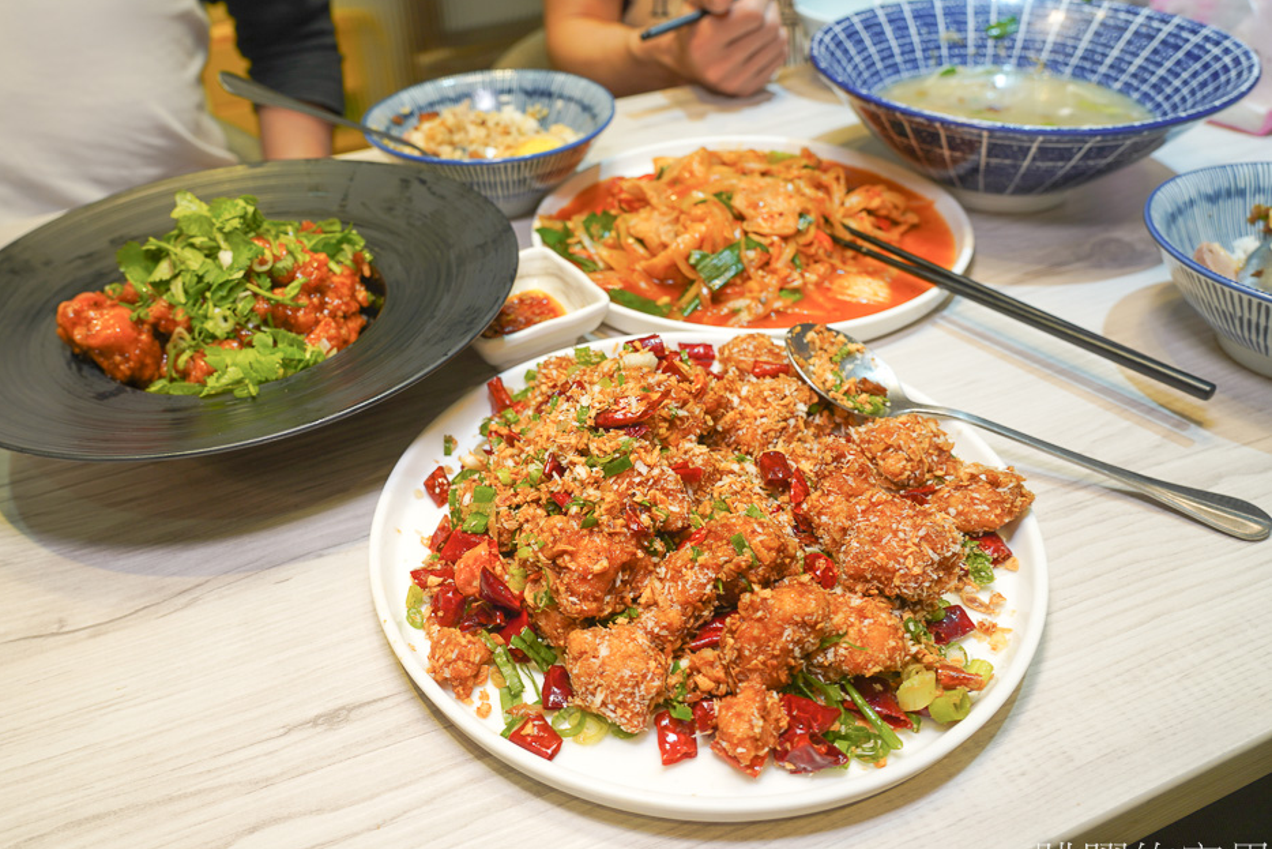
- viewer distance to the red sauce dish with cilantro at [746, 240]: 21 inches
- d(the pair of black chopsticks at [1026, 314], the red sauce dish with cilantro at [746, 240]): 6 inches
- Distance (the point at [101, 104], the point at [1129, 521]): 28 inches
- estimated depth of the point at [101, 104]: 29 inches
- distance from camera to the pair of black chopsticks at [1026, 314]: 19 inches
- the point at [741, 365] camera range: 18 inches
